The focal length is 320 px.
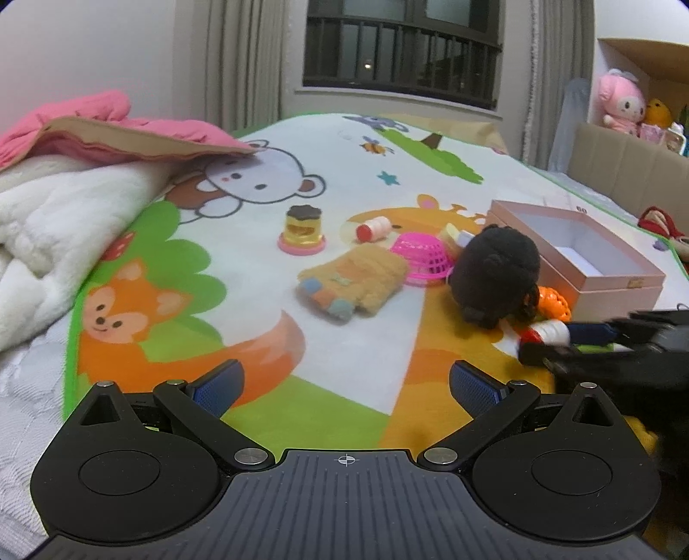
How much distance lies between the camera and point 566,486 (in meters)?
0.042

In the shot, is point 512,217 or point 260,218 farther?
point 260,218

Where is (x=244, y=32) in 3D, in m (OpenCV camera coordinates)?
(-0.616, -1.521, 1.437)

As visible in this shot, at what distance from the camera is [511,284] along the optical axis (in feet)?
0.758

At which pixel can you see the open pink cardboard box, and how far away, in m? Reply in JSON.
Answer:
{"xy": [620, 282], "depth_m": 0.243}

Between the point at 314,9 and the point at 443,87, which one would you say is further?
the point at 443,87

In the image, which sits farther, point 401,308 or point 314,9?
point 314,9

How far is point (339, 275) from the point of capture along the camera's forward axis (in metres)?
0.283

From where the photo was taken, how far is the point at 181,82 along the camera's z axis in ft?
3.724

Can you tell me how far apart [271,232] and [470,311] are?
24.7 centimetres

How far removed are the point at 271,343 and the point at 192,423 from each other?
0.551ft

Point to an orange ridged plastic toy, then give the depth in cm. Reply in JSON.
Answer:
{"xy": [553, 302], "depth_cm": 23.7}

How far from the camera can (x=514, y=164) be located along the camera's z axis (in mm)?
768

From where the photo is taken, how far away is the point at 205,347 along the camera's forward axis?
222 mm

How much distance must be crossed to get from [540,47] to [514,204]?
2228 mm

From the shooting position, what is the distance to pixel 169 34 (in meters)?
0.904

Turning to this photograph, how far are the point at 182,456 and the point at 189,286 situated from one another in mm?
253

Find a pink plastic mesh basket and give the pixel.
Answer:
[424, 259]

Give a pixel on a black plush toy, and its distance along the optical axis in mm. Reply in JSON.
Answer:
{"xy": [495, 278], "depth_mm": 232}

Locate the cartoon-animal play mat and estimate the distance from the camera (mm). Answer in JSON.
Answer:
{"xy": [267, 276], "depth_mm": 310}

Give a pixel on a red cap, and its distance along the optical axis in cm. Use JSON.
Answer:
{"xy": [547, 332], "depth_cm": 19.6}

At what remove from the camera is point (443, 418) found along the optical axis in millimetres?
183

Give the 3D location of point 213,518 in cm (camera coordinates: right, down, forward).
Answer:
(-2.2, 4.0, 4.0)
